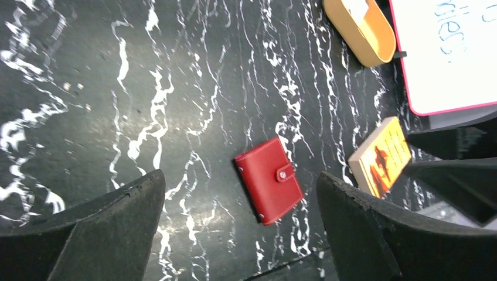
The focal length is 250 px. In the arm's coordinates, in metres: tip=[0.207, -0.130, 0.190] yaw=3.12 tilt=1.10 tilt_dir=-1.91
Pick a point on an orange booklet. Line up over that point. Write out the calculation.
Orange booklet: at (378, 161)
Going straight down, the gripper lands at: (160, 174)
Gap right in the picture ≈ 0.416 m
Gap up in the picture ≈ 0.030 m
Picture right, in the arm's axes = (cos(yaw), sin(yaw)) = (cos(3.12), sin(3.12)) = (-1.000, 0.022)
Picture up, in the arm's axes = (-sin(yaw), cos(yaw)) = (-0.022, -1.000)
Move = gap right · picture right + gap up · picture up = 0.416 · (-1.000, 0.022) + 0.030 · (-0.022, -1.000) = (-0.417, -0.021) m
New position = tip + move = (0.207, -0.130) + (-0.417, -0.021) = (-0.210, -0.151) m
Distance to move = √((-0.417)² + (-0.021)²) = 0.418 m
Lined up to begin with (within 0.02 m)? 0.418 ≥ 0.02, so no
